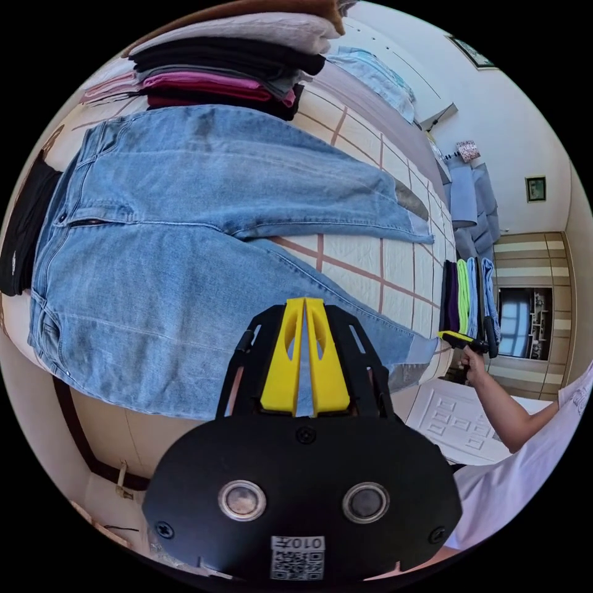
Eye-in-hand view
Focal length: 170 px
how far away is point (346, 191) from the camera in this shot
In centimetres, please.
Around 38.0 centimetres.
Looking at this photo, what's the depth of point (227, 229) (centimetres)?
Depth: 25.3 centimetres.
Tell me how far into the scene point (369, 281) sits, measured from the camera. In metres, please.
0.411 metres, roughly.
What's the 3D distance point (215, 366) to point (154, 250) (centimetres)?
Just about 20.0 centimetres.
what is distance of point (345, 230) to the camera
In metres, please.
Somewhere near 0.375 metres.
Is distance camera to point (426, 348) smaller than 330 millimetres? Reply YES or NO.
NO
